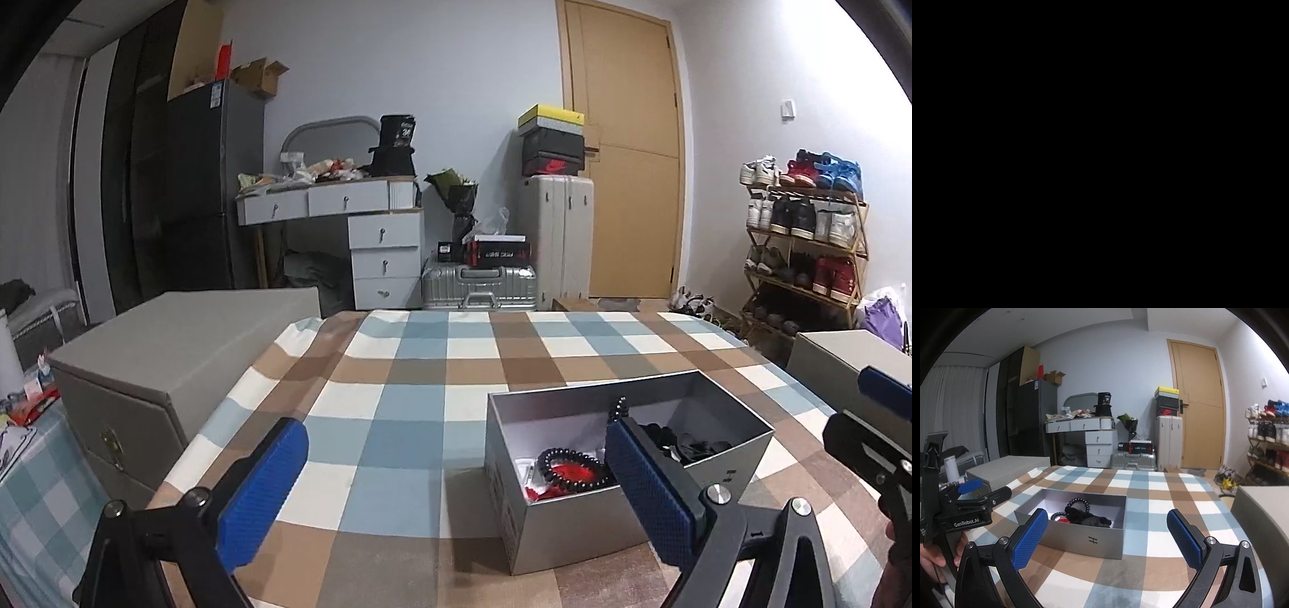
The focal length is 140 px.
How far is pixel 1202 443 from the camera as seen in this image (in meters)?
1.798

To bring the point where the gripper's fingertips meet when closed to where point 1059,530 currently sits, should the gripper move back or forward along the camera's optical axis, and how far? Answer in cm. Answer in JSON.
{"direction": "forward", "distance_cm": 5.1}

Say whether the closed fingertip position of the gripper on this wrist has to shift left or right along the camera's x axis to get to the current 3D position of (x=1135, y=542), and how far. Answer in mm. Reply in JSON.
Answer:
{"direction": "right", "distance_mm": 46}

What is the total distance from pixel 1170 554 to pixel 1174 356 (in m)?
2.444

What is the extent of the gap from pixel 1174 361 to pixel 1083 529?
2.398 m

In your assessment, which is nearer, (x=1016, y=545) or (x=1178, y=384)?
(x=1016, y=545)

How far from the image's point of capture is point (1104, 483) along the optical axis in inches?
18.38

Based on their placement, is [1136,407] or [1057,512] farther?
[1136,407]

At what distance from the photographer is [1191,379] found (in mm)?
1550

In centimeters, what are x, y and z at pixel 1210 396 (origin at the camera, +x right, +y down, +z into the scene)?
(155.2, -108.7, 154.3)

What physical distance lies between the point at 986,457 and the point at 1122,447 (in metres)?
3.007

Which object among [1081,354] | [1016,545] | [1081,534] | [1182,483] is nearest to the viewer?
[1016,545]

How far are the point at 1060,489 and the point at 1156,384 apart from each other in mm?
2006

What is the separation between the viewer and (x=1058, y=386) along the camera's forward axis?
205.1 cm

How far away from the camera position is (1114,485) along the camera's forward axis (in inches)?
17.94

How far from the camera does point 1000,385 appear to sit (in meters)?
1.824

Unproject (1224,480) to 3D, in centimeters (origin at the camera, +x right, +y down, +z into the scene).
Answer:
(126.1, 12.9, 115.7)

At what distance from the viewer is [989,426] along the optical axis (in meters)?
2.126

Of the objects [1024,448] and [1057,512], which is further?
[1024,448]

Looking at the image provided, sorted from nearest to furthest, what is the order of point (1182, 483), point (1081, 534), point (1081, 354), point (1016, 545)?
1. point (1016, 545)
2. point (1081, 534)
3. point (1182, 483)
4. point (1081, 354)

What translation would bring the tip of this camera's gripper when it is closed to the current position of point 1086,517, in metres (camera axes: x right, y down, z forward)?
(-0.038, 0.045, 0.094)

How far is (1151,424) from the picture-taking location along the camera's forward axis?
1916 millimetres

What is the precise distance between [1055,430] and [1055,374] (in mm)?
1023

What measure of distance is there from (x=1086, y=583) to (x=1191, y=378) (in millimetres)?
2418

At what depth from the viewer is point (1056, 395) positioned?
6.775ft

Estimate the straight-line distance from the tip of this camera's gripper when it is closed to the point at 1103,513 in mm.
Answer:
148

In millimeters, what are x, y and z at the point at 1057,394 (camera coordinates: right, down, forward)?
(-867, -1271, 2087)
